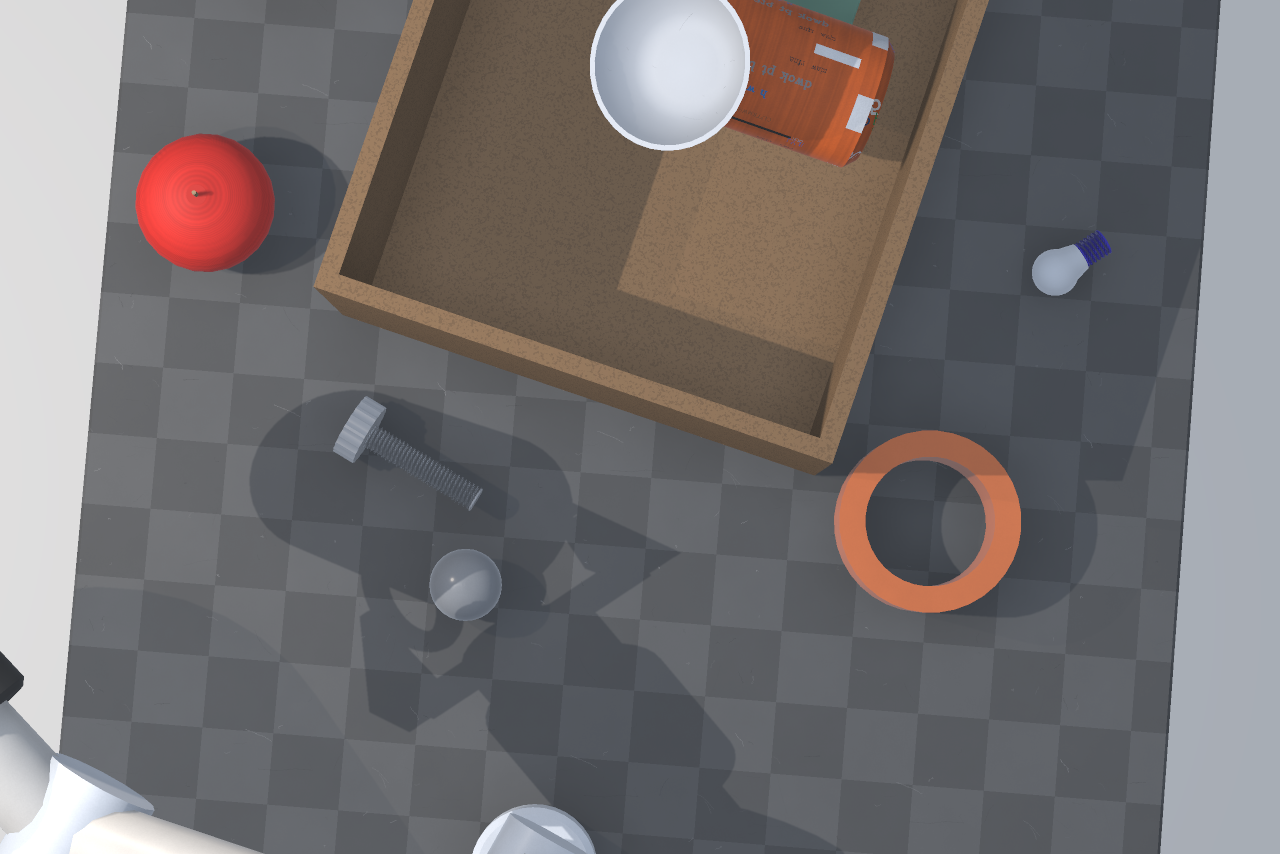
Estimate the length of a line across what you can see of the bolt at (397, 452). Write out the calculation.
Actual size ≈ 8.9 cm
Edges: (347, 422), (476, 499)
Size in pixels = √((476 − 347)² + (499 − 422)²) = 150 px
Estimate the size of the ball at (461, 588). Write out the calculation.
Actual size ≈ 4.2 cm
Edges: (440, 610), (490, 560)
Size in pixels = √((490 − 440)² + (610 − 560)²) = 71 px
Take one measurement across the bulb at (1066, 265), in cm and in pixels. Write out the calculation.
Actual size ≈ 5.1 cm
Edges: (1034, 282), (1109, 245)
Size in pixels = √((1109 − 1034)² + (282 − 245)²) = 84 px
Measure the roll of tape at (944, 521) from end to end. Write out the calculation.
Actual size ≈ 10.9 cm
Edges: (834, 521), (1020, 521)
Size in pixels = 1020 − 834 = 186 px
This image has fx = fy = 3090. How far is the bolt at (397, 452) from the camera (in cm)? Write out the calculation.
Depth = focal length × actual size / size in pixels = 3090 × 8.9 / 150 = 183.3 cm
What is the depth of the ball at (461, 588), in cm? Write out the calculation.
Depth = focal length × actual size / size in pixels = 3090 × 4.2 / 71 = 182.8 cm
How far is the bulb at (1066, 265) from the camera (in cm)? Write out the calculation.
Depth = focal length × actual size / size in pixels = 3090 × 5.1 / 84 = 187.6 cm
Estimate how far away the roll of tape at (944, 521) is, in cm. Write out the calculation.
Depth = focal length × actual size / size in pixels = 3090 × 10.9 / 186 = 181.1 cm
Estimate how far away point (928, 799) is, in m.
1.84
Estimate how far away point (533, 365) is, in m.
1.72
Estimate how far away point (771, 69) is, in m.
1.75
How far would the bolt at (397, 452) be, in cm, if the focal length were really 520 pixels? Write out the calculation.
Depth = focal length × actual size / size in pixels = 520 × 8.9 / 150 = 30.9 cm
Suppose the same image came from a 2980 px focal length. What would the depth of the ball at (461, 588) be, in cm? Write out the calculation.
Depth = focal length × actual size / size in pixels = 2980 × 4.2 / 71 = 176.3 cm
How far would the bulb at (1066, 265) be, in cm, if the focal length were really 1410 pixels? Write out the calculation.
Depth = focal length × actual size / size in pixels = 1410 × 5.1 / 84 = 85.6 cm
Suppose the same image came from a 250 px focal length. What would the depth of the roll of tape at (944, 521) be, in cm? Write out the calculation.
Depth = focal length × actual size / size in pixels = 250 × 10.9 / 186 = 14.7 cm
